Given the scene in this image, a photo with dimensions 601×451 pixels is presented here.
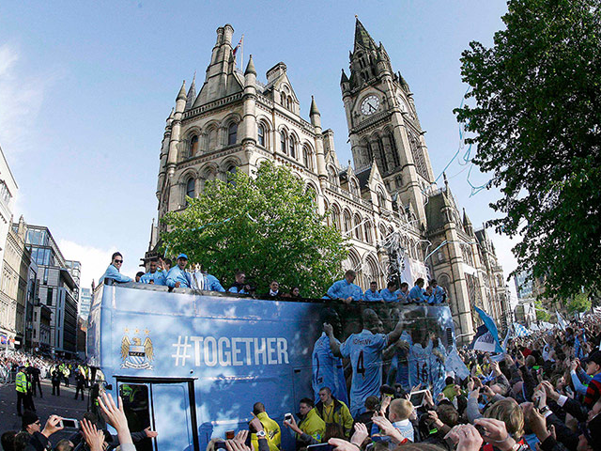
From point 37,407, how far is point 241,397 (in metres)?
13.4

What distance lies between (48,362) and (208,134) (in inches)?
1162

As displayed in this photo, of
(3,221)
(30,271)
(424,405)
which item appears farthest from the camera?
(30,271)

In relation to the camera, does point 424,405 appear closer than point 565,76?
Yes

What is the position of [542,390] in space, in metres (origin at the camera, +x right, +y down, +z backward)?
(2.31, 1.57, -3.96)

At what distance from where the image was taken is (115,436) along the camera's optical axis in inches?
241

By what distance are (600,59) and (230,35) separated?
97.5 ft

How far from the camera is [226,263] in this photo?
19.2 meters

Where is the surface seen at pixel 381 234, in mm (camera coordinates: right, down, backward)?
(8161, 886, -41699)

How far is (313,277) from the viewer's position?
19527mm

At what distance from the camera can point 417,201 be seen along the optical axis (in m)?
53.6

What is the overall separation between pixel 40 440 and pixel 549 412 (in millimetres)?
5444

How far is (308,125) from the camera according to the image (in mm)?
33931

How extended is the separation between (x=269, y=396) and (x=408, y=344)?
13.7 feet

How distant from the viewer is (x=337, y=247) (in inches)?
837

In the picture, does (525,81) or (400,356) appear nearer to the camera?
(400,356)

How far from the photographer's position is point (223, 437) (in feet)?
23.1

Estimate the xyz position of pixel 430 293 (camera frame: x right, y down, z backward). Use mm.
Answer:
(3683, 1924, -11744)

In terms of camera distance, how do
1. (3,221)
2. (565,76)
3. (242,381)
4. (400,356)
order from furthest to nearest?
(3,221), (565,76), (400,356), (242,381)

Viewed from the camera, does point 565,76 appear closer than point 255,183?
Yes

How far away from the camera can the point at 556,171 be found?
41.3 ft

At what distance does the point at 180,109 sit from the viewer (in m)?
32.3

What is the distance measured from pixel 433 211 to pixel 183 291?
5112 cm
